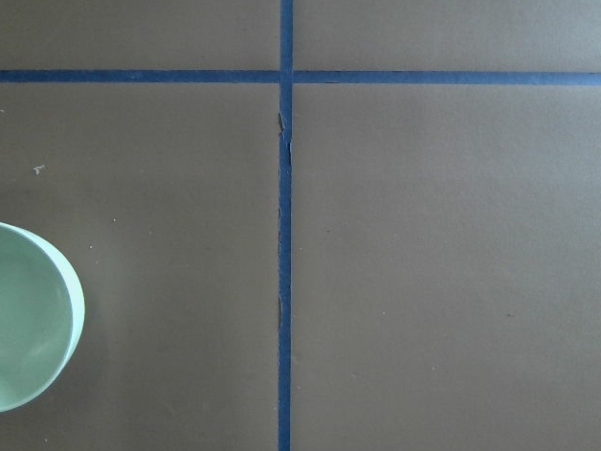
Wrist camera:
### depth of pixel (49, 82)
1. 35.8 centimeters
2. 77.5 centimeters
1.

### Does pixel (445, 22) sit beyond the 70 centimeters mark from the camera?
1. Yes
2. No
2.

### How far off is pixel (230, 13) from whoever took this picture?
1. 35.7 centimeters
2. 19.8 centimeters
1.

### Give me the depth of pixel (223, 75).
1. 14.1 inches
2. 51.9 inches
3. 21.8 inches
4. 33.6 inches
1.

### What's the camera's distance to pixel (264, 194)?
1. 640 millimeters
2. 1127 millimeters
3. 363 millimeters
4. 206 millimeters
3.

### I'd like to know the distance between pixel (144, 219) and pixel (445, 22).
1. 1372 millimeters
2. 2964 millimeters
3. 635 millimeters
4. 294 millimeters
4.

